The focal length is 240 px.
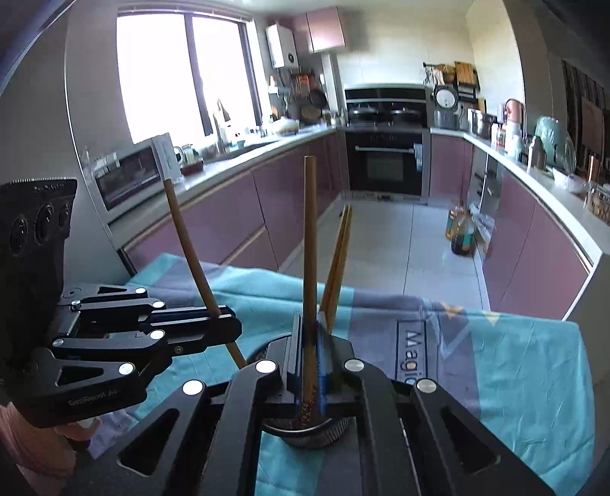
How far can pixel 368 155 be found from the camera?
2059 mm

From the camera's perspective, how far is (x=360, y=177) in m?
2.241

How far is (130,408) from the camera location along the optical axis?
0.215 meters

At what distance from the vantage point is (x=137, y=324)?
0.117 metres

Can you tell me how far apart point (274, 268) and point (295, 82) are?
2.139 metres

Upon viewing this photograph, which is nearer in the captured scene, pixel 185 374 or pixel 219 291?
pixel 185 374

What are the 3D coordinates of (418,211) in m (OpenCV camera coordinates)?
(1.079, -0.509, 2.030)

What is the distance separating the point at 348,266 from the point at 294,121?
1331 millimetres

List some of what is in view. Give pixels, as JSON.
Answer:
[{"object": "cloth", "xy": [514, 363]}, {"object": "holder", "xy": [316, 435]}]

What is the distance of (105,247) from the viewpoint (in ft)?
1.442

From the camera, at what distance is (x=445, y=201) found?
6.521 ft

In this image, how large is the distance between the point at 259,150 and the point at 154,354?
1.344 meters

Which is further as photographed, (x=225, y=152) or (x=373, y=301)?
(x=225, y=152)

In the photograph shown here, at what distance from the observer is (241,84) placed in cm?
168.5

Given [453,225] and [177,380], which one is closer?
[177,380]

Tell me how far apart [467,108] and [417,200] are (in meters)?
1.237

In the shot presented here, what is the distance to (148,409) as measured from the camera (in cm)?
21.8

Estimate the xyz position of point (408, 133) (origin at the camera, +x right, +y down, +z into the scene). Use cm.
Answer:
(93.4, -119.2, 174.9)
